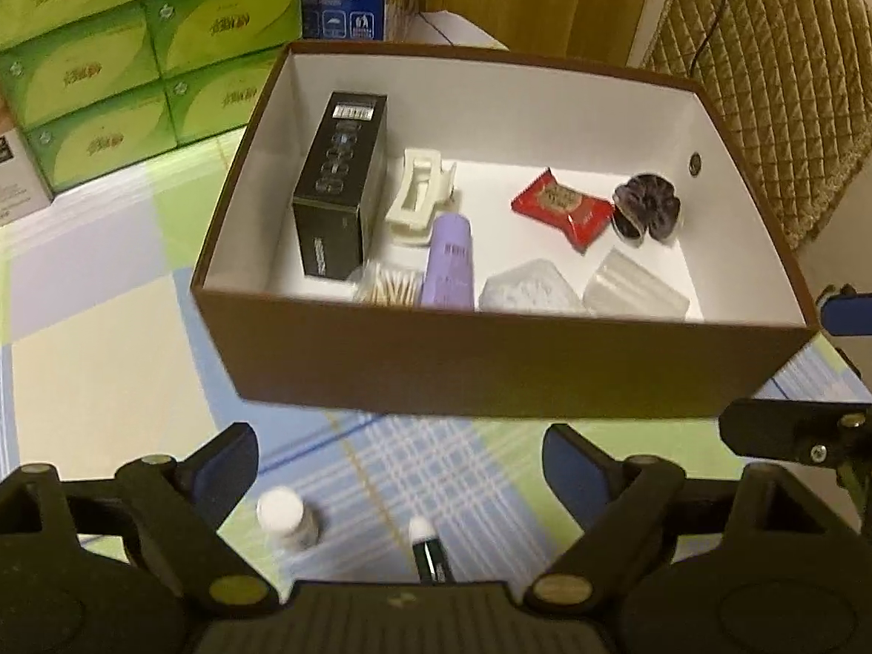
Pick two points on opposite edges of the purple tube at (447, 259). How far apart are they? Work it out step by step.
True size ≈ 3.1 cm
Endpoints: (427, 258), (472, 262)
Size in the image = √((472 - 427)² + (262 - 258)²) = 45 px
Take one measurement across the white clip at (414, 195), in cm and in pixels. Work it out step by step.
True size ≈ 3.6 cm
Endpoints: (398, 191), (444, 204)
Size in the image = √((444 - 398)² + (204 - 191)²) = 48 px
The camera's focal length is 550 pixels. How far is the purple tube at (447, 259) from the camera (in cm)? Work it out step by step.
Depth = focal length × true size / size in the image = 550 × 3.1 / 45 = 37.9 cm
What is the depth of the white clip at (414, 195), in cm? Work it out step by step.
Depth = focal length × true size / size in the image = 550 × 3.6 / 48 = 41.2 cm
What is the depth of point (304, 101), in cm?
42.7
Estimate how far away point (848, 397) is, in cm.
34.0
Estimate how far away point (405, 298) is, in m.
0.363
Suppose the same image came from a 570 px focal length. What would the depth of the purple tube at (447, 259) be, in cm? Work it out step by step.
Depth = focal length × true size / size in the image = 570 × 3.1 / 45 = 39.3 cm
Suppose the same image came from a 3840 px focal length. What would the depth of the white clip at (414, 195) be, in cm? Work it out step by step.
Depth = focal length × true size / size in the image = 3840 × 3.6 / 48 = 288.0 cm
